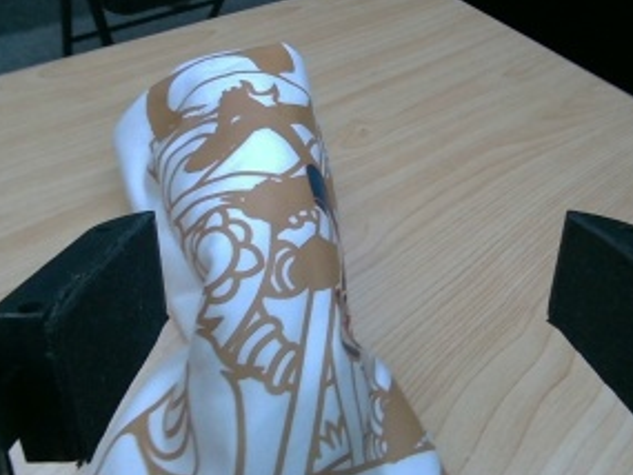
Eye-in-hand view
How far back from the lens is the surface at x=623, y=143 (meters)? Roughly is fine. Leave out the unit.
=> 0.36
How far back from the lens is the surface at x=511, y=107 (meters)? Roughly is fine. Leave out the unit.
=> 0.38
How far back from the lens is the surface at x=352, y=94 (meters)? Roughly is fine. Leave out the unit.
=> 0.36
How far back from the lens is the bag at x=265, y=302 (meters)? Roughly is fine. Leave out the unit.
=> 0.15
How far back from the lens is the surface at x=292, y=462 (meters)? Roughly is fine. Leave out the unit.
=> 0.13
How far back from the lens is the surface at x=296, y=209 (meters)? Roughly is fine. Leave out the unit.
=> 0.17
Depth reading at the surface at x=278, y=185 (meters)? Roughly is fine. Leave out the unit.
=> 0.17
